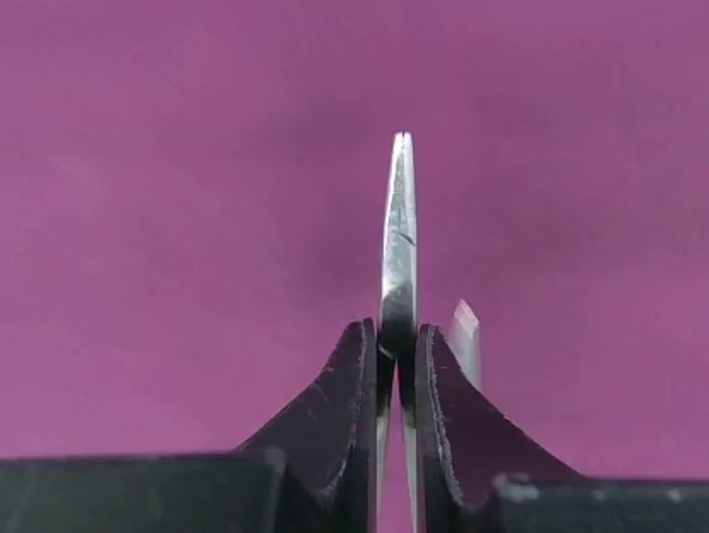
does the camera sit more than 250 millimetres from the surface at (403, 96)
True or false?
false
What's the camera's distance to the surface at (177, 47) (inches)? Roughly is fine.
It's roughly 7 inches from the lens.
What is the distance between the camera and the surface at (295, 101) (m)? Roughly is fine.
Somewhere near 0.17 metres.
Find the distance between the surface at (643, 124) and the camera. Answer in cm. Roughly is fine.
16 centimetres.
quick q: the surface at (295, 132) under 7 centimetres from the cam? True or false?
false
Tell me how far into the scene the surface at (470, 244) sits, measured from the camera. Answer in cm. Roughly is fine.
About 18 centimetres from the camera.
